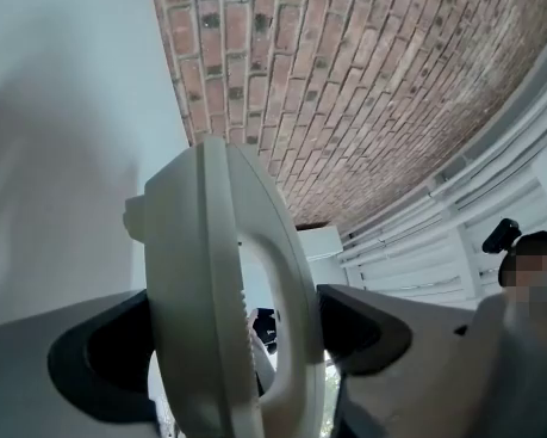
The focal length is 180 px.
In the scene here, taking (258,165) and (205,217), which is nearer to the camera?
(205,217)

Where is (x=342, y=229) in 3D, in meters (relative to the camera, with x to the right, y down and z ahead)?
(0.878, 0.141, 2.309)

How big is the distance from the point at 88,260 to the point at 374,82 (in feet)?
2.475

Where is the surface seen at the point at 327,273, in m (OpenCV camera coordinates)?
(0.828, 0.833, 2.761)

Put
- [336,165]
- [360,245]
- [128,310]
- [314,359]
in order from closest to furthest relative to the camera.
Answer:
[128,310]
[314,359]
[336,165]
[360,245]

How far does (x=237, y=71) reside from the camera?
14.06 inches

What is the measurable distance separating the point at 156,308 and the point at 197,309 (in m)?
0.022

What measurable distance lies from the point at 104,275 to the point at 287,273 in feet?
0.472

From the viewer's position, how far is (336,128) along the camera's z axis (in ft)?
2.080

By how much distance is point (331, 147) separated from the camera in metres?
0.738

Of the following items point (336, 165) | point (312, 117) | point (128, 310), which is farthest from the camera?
point (336, 165)

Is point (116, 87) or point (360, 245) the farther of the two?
point (360, 245)

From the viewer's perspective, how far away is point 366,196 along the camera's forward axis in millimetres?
1378

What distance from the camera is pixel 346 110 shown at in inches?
22.03

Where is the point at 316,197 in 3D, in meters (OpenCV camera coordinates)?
(0.282, -0.137, 1.191)

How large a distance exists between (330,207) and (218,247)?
1.442 m

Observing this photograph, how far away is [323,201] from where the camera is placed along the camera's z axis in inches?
50.22

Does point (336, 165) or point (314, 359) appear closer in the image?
point (314, 359)

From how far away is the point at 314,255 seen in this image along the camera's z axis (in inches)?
64.34

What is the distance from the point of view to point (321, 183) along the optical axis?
1.018 metres

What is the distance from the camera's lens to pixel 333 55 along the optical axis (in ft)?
1.208

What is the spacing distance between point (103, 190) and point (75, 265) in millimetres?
70

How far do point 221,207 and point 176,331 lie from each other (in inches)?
2.28
